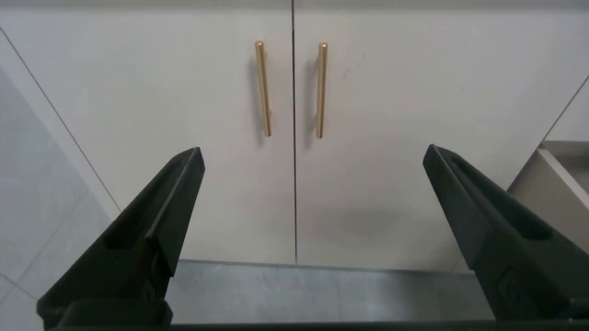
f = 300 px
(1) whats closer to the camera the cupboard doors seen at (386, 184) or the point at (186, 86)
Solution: The point at (186, 86).
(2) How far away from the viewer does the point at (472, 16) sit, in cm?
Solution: 33.5 cm.
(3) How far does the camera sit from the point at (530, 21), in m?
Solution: 0.336 m.
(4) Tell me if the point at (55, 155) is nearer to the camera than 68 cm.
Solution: Yes.
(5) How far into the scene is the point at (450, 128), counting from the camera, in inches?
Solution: 17.4 in.
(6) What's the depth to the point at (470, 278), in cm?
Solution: 83.0 cm.
